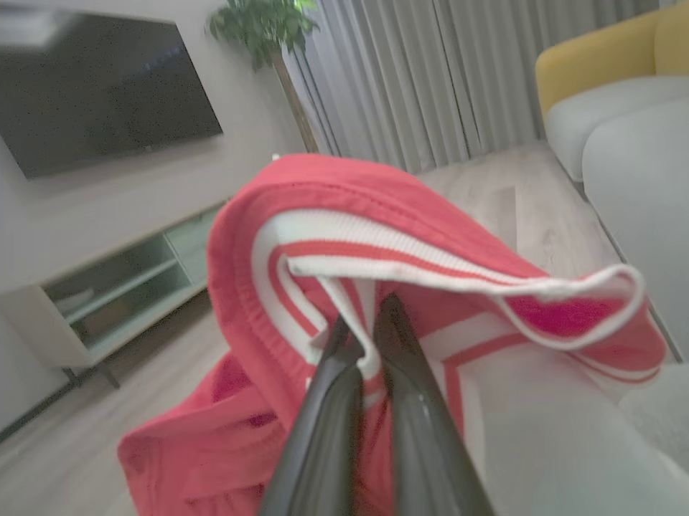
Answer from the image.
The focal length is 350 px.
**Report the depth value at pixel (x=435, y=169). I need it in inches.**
133.4 in.

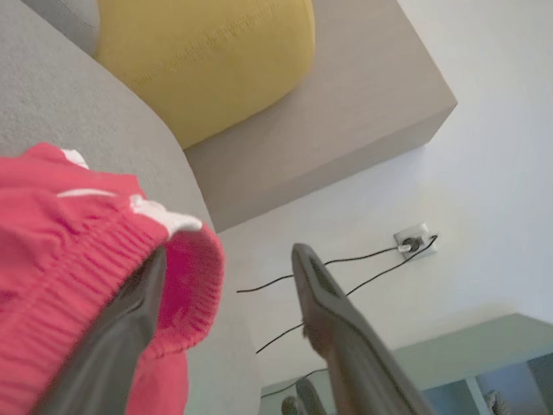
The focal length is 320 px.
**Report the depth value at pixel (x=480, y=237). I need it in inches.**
35.8 in.

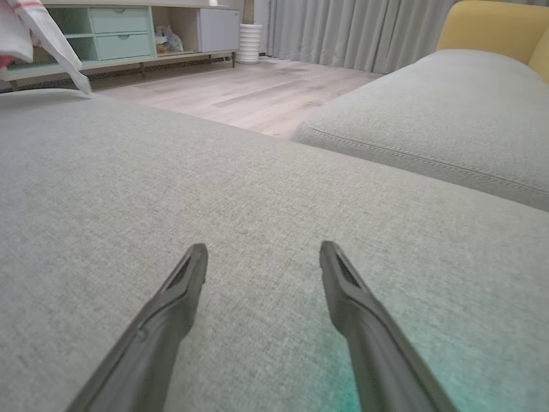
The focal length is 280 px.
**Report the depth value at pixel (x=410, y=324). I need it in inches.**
4.1 in.

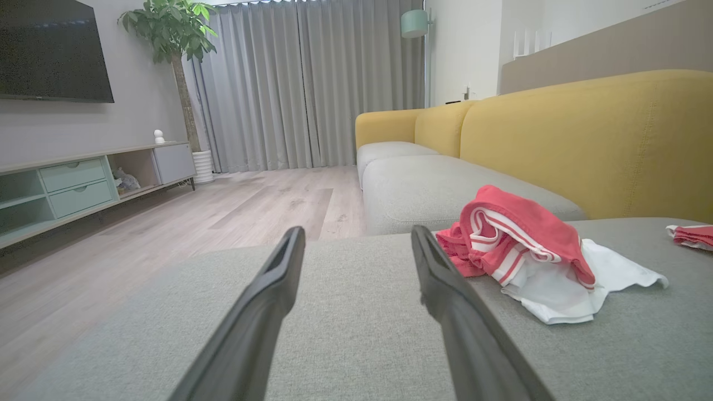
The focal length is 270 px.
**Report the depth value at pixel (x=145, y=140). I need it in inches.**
100.1 in.

